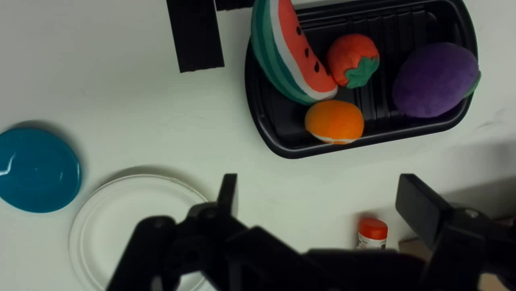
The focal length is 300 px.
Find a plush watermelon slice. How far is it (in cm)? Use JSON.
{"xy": [286, 53], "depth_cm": 26.4}
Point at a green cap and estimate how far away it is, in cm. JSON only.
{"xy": [362, 72], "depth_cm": 30.0}
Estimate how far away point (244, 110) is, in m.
0.34
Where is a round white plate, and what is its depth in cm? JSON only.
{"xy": [129, 205], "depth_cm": 34.9}
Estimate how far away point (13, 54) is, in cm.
31.2
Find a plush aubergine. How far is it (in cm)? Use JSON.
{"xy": [433, 81], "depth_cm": 29.2}
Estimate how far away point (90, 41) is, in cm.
31.7
